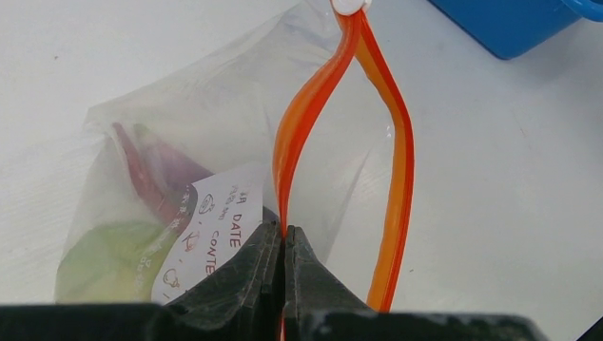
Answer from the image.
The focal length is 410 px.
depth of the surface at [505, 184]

Maybe 45.9 cm.

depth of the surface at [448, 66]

Maybe 50.4 cm.

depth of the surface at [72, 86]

Maybe 37.2 cm.

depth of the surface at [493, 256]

Maybe 42.0 cm.

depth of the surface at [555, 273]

Maybe 43.3 cm.

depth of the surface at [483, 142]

Maybe 47.4 cm.

